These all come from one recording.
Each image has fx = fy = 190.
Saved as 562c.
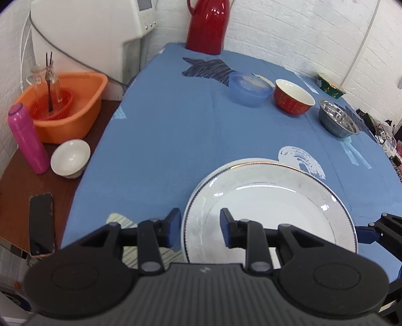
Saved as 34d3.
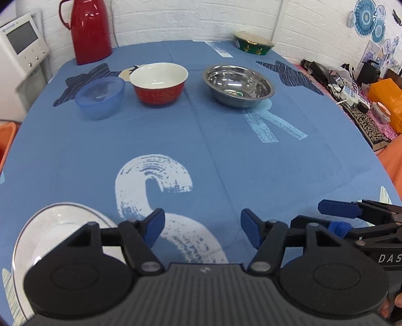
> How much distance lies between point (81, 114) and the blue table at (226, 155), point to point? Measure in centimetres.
about 30 cm
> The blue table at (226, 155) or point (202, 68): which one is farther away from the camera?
point (202, 68)
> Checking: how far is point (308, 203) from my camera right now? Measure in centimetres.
about 25 cm
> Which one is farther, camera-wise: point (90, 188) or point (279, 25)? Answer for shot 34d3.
point (279, 25)
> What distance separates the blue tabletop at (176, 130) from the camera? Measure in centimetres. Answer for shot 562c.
about 29 cm
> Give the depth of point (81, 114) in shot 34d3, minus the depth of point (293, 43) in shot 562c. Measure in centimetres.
-33 cm
